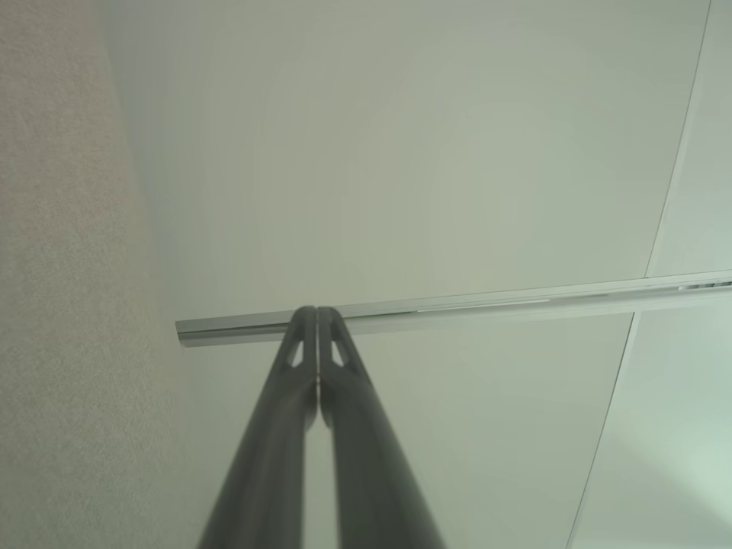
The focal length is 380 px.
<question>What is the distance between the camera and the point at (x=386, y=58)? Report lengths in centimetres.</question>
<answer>57.3</answer>
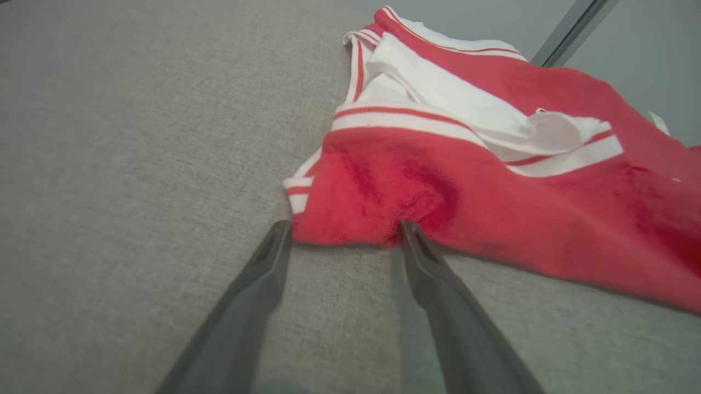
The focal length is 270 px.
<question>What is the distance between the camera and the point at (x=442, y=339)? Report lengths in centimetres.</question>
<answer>6.7</answer>
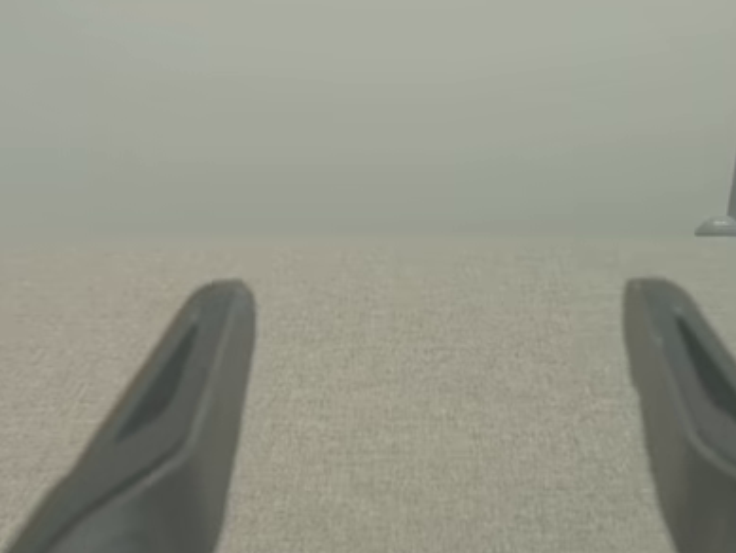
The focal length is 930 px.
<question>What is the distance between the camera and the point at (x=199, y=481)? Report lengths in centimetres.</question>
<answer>8.5</answer>
